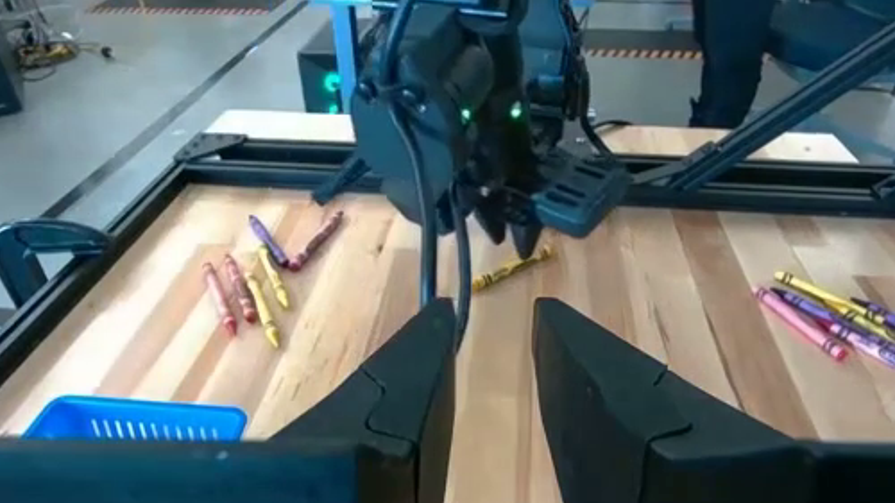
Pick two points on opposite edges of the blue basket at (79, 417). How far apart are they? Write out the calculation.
Real size ≈ 11.4 cm
Edges: (38, 416), (246, 420)
Size in pixels = √((246 - 38)² + (420 - 416)²) = 208 px
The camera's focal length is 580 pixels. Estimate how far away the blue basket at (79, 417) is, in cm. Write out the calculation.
Distance = focal length × real size / size in pixels = 580 × 11.4 / 208 = 31.8 cm
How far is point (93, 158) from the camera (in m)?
2.50
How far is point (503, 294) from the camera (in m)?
0.47
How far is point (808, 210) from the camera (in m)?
0.55
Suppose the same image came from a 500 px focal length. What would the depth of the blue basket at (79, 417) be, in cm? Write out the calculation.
Distance = focal length × real size / size in pixels = 500 × 11.4 / 208 = 27.4 cm
